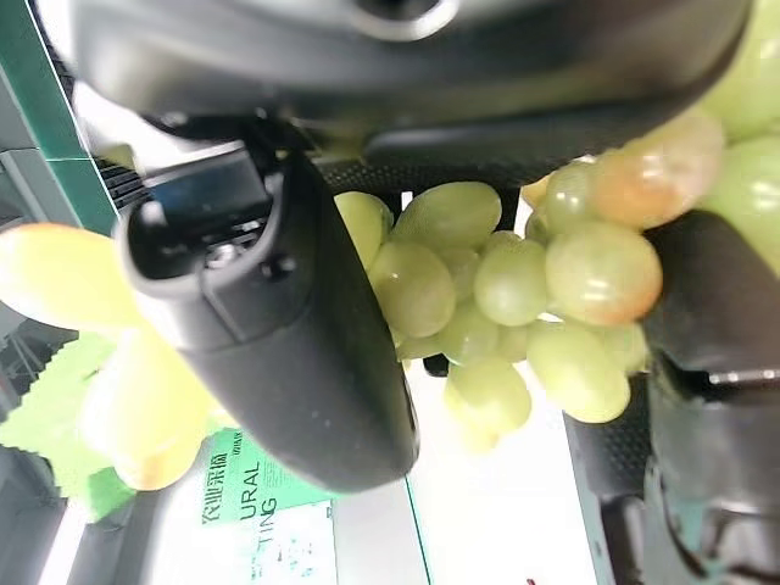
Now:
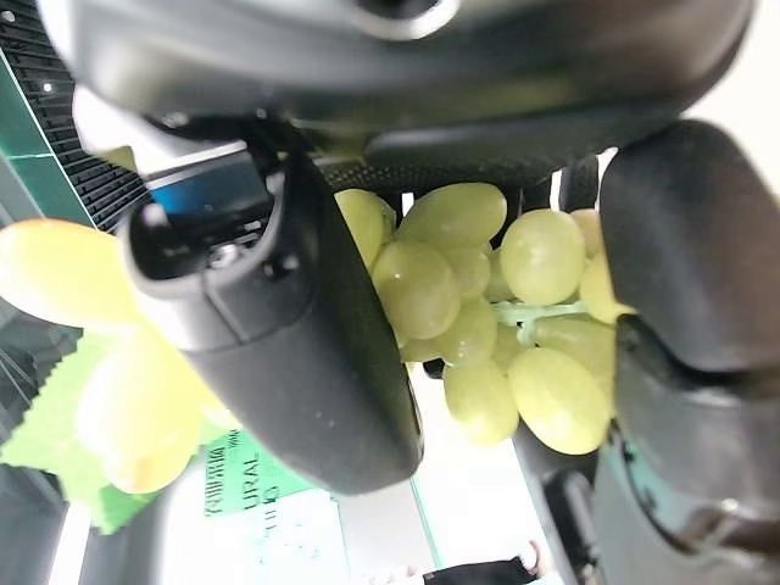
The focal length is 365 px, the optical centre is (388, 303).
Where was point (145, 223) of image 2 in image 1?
on the gripper
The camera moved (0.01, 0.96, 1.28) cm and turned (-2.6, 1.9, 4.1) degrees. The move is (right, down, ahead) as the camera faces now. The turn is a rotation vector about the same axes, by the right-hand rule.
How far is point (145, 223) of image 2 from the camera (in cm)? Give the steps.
In image 1: it moves with the camera, so can't triangulate
Depth by eye ≈ 5.8 cm
